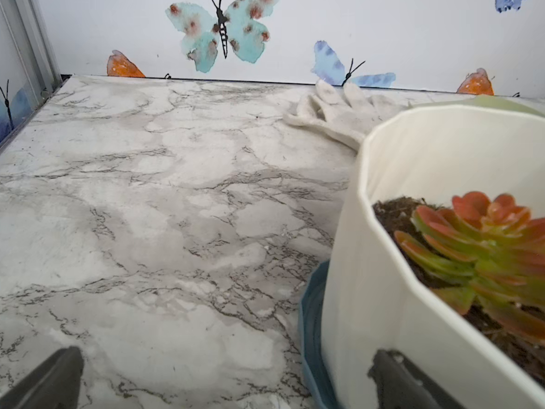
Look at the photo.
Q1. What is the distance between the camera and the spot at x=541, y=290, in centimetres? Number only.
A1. 12.4

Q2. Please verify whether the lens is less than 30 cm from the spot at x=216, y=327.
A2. yes

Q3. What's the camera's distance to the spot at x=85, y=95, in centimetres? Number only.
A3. 37.0

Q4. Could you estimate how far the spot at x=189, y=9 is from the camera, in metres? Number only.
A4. 0.409

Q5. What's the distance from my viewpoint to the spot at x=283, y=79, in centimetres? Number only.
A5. 49.3

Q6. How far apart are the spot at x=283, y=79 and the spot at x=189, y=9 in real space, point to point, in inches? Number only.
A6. 6.7

